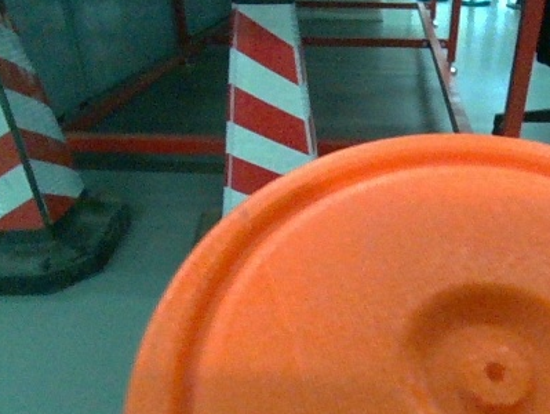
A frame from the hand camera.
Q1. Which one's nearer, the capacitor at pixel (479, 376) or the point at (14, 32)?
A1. Looks like the capacitor at pixel (479, 376).

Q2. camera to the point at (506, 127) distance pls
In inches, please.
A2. It's 51.7 inches away.

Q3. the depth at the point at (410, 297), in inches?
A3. It's about 3.0 inches away.

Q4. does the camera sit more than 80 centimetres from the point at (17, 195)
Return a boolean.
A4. true

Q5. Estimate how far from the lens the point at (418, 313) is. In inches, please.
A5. That's 2.9 inches.

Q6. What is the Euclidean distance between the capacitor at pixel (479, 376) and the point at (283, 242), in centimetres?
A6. Approximately 3.4 centimetres.

